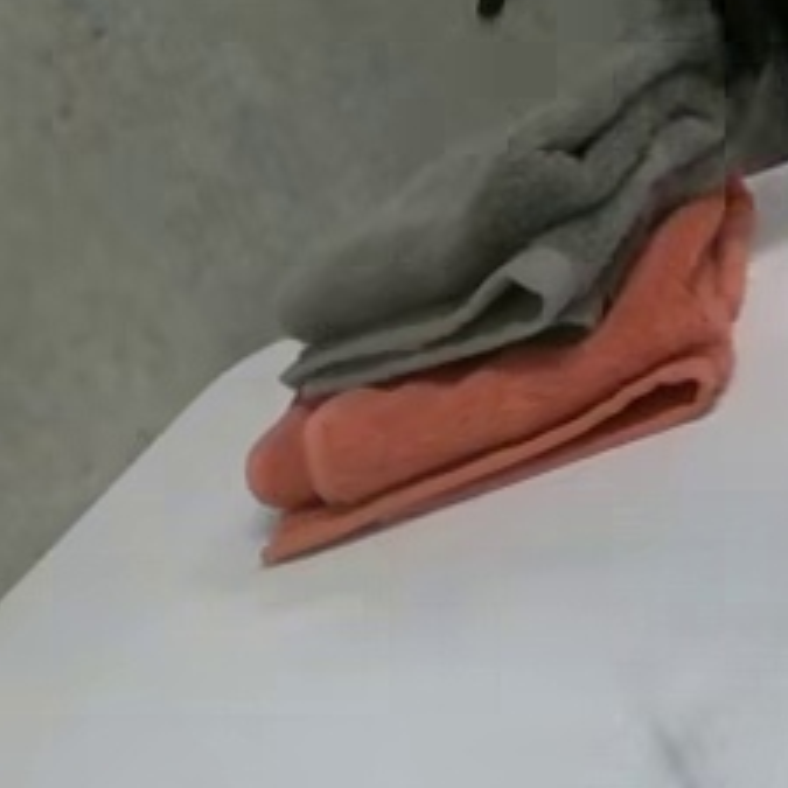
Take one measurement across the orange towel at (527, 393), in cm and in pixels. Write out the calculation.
Physical span ≈ 23.2 cm
Endpoints: (280, 520), (745, 283)
Span in pixels = √((745 - 280)² + (520 - 283)²) = 522 px
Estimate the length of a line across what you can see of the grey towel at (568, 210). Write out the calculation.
Physical span ≈ 23.5 cm
Endpoints: (284, 378), (725, 119)
Span in pixels = √((725 - 284)² + (378 - 119)²) = 511 px
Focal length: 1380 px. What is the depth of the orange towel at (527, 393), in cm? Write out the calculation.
Distance = focal length × physical span / span in pixels = 1380 × 23.2 / 522 = 61.3 cm
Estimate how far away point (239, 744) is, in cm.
49.4
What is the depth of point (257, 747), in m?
0.486
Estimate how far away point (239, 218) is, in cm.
103.4
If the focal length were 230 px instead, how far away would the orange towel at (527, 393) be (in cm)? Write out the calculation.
Distance = focal length × physical span / span in pixels = 230 × 23.2 / 522 = 10.2 cm
